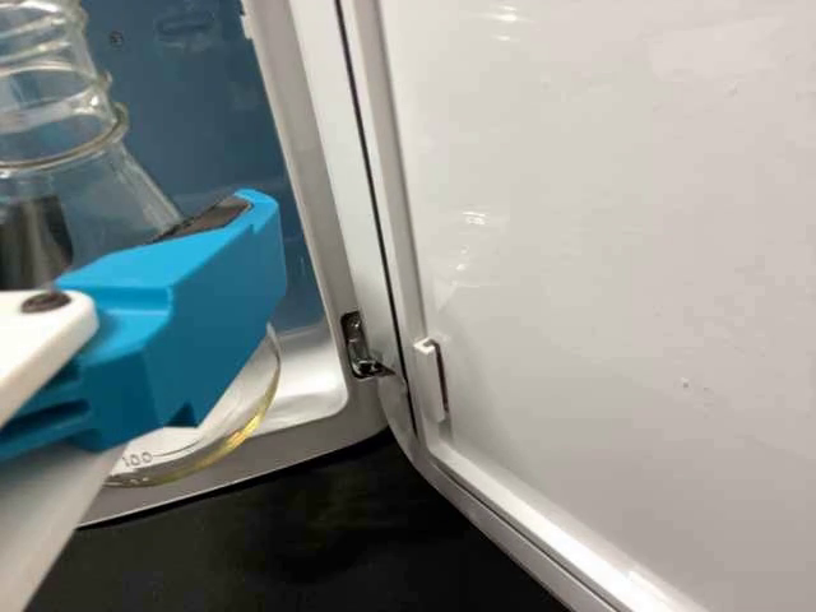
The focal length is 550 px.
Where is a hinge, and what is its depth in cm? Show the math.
Location: (364, 364)
Edge pixels: (342, 319), (375, 376)
Size in the image = sqrt((375 - 342)^2 + (376 - 319)^2) = 66 px
Actual size ≈ 2.9 cm
Depth = focal length * actual size / size in the image = 550 * 2.9 / 66 = 24.2 cm
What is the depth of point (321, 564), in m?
0.235
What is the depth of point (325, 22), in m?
0.170
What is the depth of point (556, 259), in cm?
14.2
